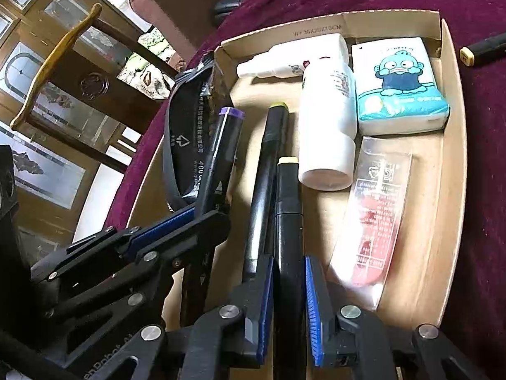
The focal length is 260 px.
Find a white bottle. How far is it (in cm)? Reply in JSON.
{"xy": [327, 122], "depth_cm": 12.8}
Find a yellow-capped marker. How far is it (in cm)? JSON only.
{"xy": [288, 259], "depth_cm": 11.4}
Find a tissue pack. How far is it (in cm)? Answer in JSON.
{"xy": [399, 85], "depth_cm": 12.6}
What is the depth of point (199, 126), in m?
0.16
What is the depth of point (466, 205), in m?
0.11
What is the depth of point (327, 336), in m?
0.07
